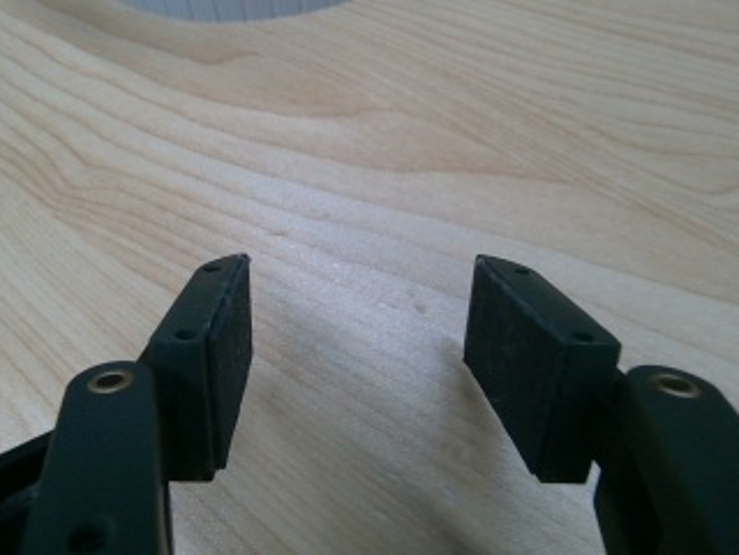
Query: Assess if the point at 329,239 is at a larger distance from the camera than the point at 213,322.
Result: Yes
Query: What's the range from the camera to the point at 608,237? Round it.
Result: The camera is 13 cm from the point at 608,237.
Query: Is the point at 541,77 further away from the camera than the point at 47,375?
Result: Yes
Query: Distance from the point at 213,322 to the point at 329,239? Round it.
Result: Best guess: 6 cm.
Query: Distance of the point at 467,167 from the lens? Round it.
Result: Roughly 14 cm from the viewpoint.
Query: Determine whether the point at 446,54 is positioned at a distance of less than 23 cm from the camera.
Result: Yes
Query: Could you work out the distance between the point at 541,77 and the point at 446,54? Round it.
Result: Somewhere around 3 cm.
